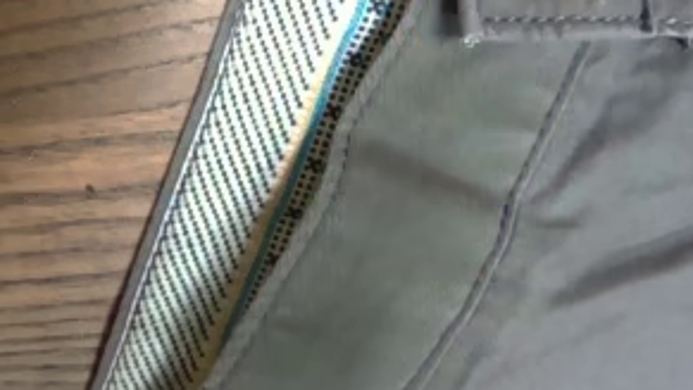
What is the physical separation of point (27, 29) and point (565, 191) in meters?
0.101

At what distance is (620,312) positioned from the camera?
6.36 inches

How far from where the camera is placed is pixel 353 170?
13.4 cm

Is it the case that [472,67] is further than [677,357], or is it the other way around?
[677,357]

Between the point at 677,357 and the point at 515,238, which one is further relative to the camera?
the point at 677,357

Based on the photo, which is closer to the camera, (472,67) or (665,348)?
(472,67)

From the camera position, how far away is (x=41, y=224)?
137mm

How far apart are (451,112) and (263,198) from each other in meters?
0.037

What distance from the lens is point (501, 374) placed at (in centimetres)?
15.8

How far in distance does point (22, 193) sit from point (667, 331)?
0.420 ft

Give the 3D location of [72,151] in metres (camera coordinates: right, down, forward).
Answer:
(-0.049, -0.008, 0.134)

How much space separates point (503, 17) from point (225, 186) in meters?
0.056

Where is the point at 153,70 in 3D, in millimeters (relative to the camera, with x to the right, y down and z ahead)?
(-34, -22, 133)

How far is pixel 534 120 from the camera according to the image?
0.477 feet

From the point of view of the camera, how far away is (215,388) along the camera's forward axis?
143 mm

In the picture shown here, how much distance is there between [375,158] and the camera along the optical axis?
0.446ft

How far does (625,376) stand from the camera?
0.168m

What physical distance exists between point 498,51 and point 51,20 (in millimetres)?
77

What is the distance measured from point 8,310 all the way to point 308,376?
0.059m

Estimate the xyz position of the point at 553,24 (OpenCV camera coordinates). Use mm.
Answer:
(33, -28, 135)

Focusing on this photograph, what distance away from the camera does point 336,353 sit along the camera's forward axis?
0.477 feet
